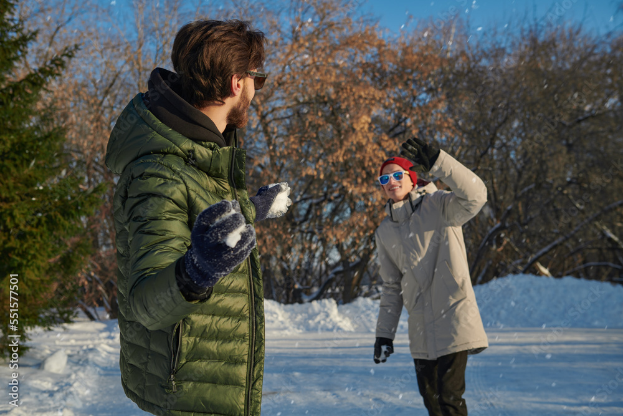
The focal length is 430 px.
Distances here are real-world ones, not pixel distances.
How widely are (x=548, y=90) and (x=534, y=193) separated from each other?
3873mm

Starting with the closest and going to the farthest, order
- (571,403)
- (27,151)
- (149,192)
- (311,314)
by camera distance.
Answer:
1. (149,192)
2. (571,403)
3. (27,151)
4. (311,314)

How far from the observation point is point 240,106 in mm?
1601

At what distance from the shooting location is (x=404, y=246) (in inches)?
135

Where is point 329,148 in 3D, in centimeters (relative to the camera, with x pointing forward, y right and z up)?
(1370, 58, 189)

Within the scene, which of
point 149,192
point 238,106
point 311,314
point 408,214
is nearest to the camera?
point 149,192

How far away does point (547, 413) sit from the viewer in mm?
4090

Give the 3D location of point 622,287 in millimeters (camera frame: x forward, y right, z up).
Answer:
(11102, 7964, -2045)

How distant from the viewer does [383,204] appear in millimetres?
13250

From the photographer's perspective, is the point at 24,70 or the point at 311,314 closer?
the point at 311,314

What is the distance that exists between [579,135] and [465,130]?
13.8 feet

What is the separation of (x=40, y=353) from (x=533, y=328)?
924cm

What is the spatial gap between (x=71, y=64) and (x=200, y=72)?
16.5 metres

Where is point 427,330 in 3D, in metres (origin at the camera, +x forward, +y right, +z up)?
(3.16, 0.85, -0.90)

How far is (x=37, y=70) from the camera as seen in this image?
21.4ft

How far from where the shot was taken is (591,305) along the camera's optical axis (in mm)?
10648

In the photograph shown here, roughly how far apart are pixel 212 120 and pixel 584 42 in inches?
807

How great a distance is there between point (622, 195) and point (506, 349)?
11.2 m

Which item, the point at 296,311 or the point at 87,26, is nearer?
the point at 296,311

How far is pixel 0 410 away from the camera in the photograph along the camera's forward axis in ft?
12.7

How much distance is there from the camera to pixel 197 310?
51.6 inches

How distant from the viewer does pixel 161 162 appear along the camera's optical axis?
4.13 ft

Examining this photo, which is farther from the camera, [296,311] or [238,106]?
[296,311]
